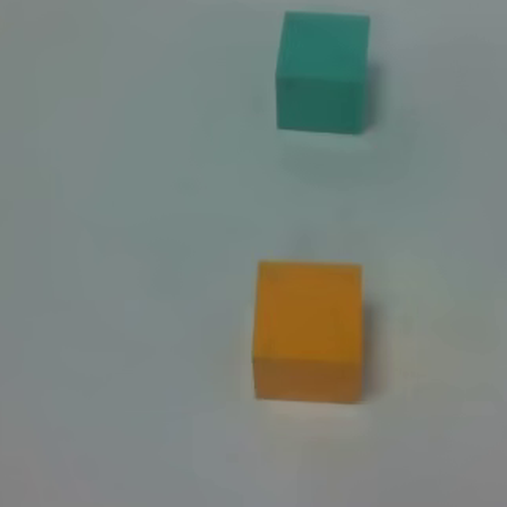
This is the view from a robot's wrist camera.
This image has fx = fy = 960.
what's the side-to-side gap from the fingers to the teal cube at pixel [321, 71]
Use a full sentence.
The side offset from the fingertips to the teal cube at pixel [321, 71] works out to 1.9 in to the right.
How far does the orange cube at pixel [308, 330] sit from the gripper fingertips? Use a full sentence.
The gap between the jaw tips and the orange cube at pixel [308, 330] is about 9.3 in.
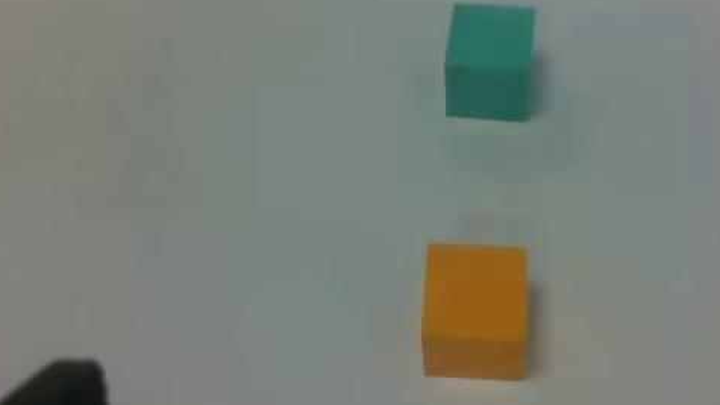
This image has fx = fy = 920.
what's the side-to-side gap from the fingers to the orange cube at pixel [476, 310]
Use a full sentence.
The side offset from the fingertips to the orange cube at pixel [476, 310] works out to 1.3 in to the right.
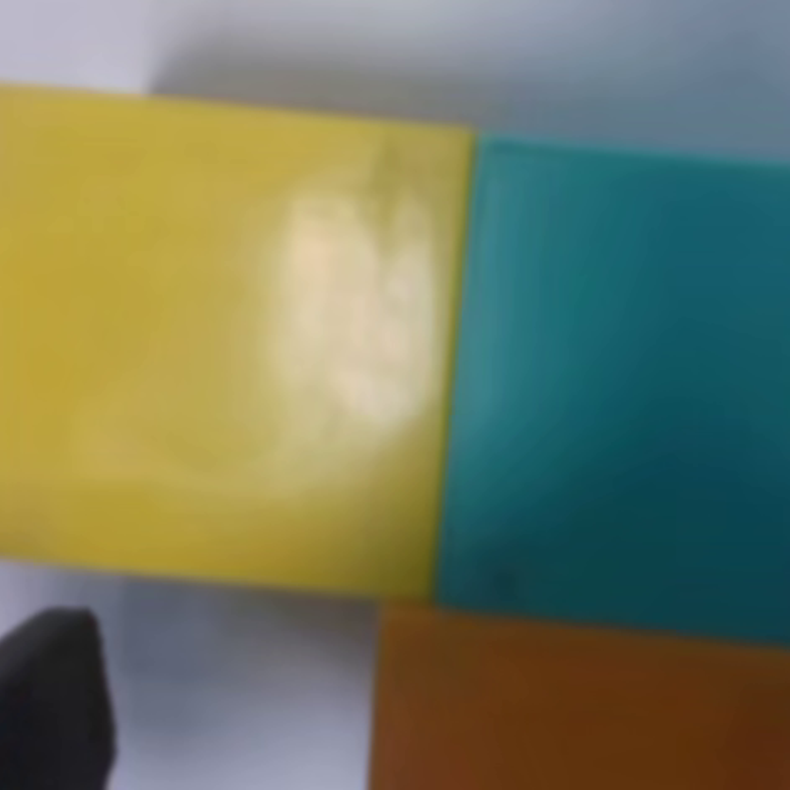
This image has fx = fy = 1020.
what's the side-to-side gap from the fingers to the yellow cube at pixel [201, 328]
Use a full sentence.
The side offset from the fingertips to the yellow cube at pixel [201, 328] works out to 1.1 in to the left.
